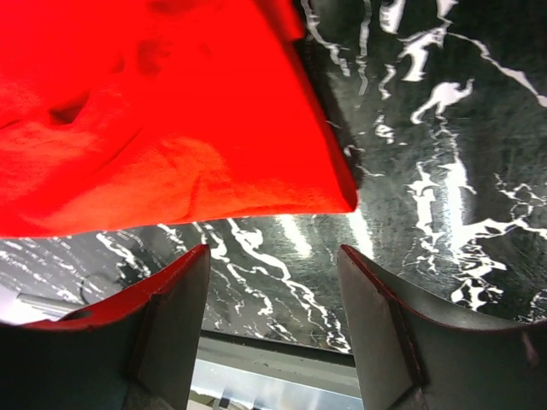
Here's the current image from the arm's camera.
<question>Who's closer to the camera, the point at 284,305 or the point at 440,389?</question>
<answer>point at 440,389</answer>
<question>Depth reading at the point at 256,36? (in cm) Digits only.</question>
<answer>11.4</answer>
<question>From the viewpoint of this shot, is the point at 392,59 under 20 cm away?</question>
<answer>yes</answer>
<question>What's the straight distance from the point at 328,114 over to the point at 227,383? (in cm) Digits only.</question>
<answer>72.6</answer>
